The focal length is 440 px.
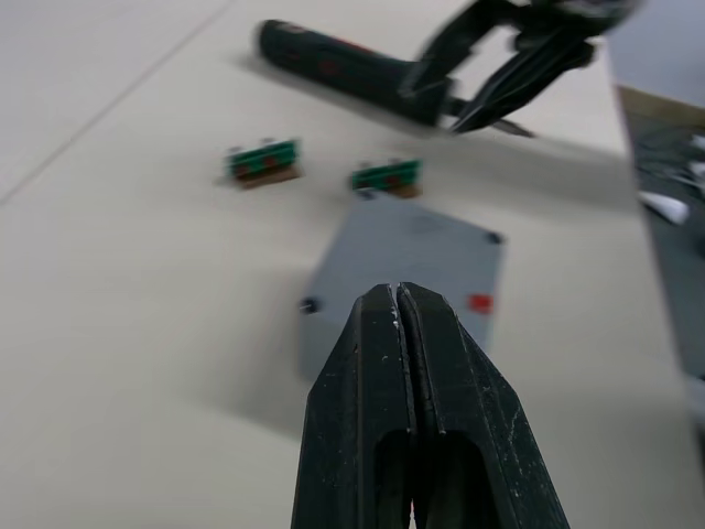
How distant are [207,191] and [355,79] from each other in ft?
0.497

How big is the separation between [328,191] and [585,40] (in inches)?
6.56

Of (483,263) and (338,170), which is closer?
(483,263)

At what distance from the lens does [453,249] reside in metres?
0.188

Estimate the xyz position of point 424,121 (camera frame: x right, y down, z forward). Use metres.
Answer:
(0.057, -0.111, 0.338)

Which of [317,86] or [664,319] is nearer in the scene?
[664,319]

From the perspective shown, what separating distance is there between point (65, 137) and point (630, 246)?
1.270 ft

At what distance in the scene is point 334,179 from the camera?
29.1 centimetres

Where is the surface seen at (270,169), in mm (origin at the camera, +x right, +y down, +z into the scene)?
(-54, -62, 286)

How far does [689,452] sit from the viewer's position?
0.204 m

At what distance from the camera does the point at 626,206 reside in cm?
31.7

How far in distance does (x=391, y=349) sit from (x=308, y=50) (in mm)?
328

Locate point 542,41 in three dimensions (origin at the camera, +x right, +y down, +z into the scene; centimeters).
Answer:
(10.2, -11.9, 23.1)

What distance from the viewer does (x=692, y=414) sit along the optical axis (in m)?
0.218

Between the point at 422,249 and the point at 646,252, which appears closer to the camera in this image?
the point at 422,249

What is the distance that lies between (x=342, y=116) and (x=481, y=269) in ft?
0.664

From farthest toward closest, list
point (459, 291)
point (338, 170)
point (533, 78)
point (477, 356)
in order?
point (338, 170) > point (533, 78) > point (459, 291) > point (477, 356)

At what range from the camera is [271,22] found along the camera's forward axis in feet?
1.151

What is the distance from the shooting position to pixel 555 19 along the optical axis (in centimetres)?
22.9

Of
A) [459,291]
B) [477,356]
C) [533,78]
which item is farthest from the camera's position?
[533,78]

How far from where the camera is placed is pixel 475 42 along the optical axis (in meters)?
0.268

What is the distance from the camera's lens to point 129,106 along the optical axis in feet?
1.030
